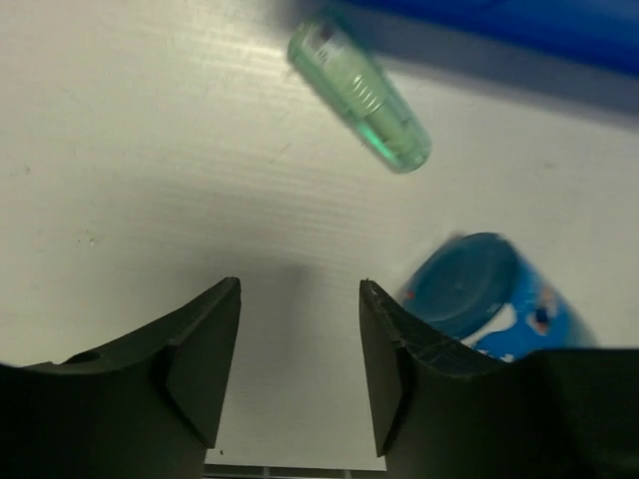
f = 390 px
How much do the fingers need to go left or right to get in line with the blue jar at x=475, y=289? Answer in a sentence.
To line the gripper up with the blue jar at x=475, y=289, it needs to move 7.7 cm right.
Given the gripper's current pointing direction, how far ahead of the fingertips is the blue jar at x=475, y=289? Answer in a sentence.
To be level with the blue jar at x=475, y=289, the gripper must still advance 1.1 cm.
